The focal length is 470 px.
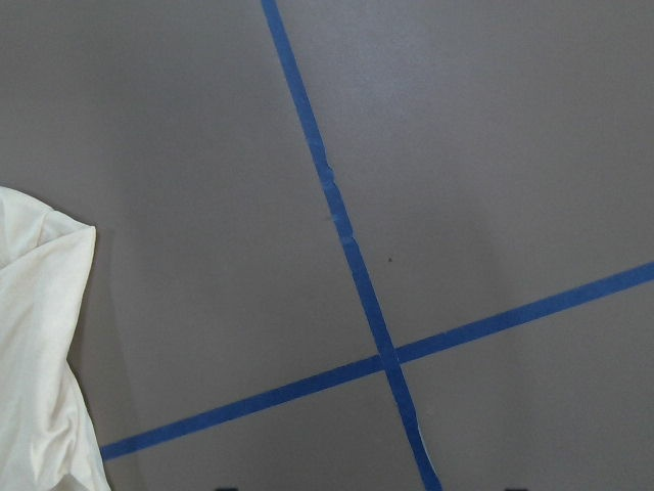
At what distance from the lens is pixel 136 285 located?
1.049 ft

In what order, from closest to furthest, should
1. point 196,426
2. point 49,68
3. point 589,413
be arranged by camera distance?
point 589,413, point 196,426, point 49,68

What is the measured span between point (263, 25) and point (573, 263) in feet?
0.842

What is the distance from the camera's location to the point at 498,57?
302mm

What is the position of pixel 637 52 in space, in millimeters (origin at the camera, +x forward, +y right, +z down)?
(289, 190, -118)

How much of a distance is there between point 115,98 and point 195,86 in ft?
0.199

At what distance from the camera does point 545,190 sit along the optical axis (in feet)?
0.944

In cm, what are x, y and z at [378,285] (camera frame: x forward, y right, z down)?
(29.6, 3.1, 2.6)

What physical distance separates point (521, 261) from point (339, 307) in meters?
0.114

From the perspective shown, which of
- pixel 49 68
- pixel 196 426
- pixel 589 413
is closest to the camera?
pixel 589 413

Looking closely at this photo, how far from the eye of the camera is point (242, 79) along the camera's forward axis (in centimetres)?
32.7

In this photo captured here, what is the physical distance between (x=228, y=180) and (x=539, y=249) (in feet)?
0.665

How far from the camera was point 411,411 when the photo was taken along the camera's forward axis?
28.4 centimetres

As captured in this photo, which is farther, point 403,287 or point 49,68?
point 49,68

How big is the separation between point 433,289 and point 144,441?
0.209 m

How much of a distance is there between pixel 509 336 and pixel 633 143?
0.138 m

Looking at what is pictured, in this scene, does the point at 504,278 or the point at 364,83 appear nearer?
the point at 504,278

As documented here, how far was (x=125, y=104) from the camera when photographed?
1.109 feet

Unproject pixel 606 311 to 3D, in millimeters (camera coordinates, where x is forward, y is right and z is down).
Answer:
(275, 162, 39)

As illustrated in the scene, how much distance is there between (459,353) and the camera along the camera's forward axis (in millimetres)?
284

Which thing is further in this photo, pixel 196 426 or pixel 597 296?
pixel 196 426

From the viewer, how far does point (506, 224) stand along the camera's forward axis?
289mm

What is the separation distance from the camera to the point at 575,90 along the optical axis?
0.958 ft
